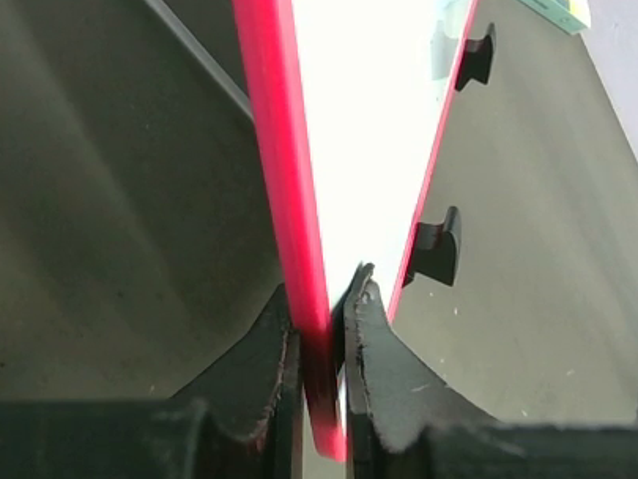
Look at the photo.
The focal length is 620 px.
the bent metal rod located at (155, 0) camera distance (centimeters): 19.5
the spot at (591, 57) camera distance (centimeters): 68.7
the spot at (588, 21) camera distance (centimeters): 61.7
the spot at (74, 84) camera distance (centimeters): 16.7
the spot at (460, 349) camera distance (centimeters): 28.6
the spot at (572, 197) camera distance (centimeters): 48.0
